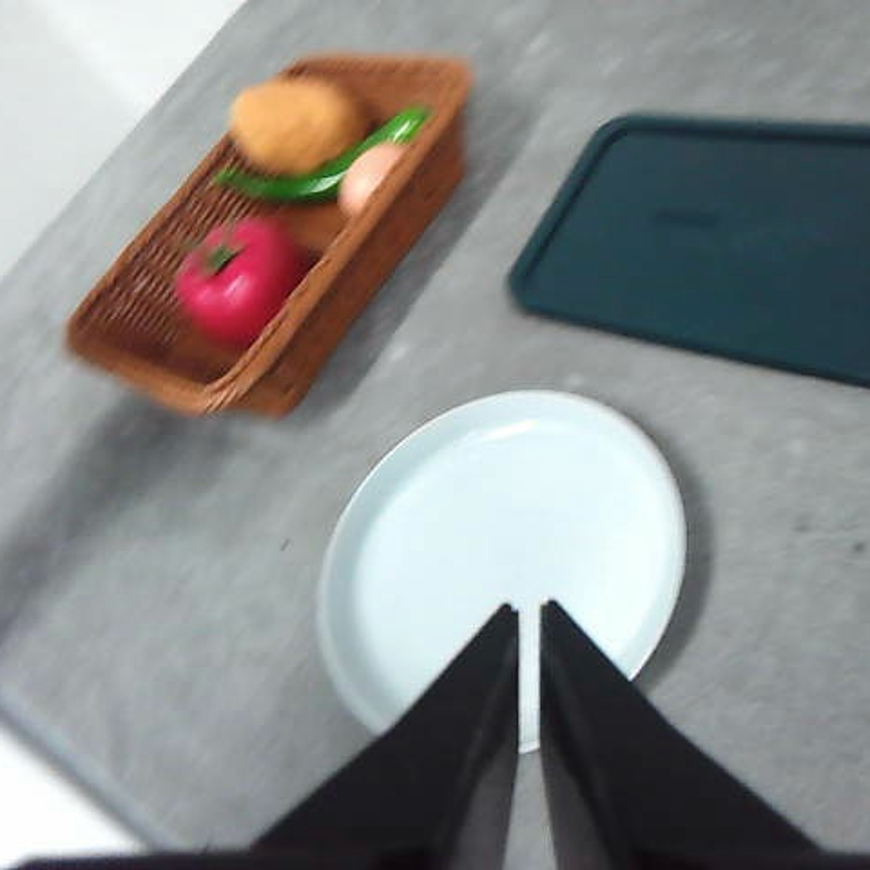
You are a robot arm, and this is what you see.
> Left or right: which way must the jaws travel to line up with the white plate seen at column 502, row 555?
Left
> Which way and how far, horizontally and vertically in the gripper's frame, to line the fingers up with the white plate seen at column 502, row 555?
Left: 0.012 meters / down: 0.130 meters
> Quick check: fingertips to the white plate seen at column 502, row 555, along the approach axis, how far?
0.249 meters
